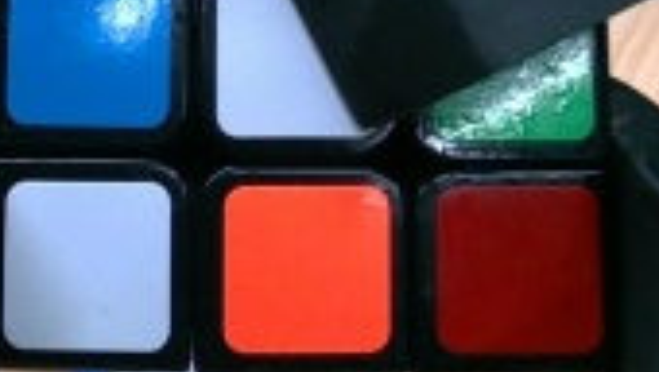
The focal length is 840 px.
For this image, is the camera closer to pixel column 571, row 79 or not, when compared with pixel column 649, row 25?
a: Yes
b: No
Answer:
a
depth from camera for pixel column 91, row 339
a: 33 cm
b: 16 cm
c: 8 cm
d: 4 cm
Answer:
c
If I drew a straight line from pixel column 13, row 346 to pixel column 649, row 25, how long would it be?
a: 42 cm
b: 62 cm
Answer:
a
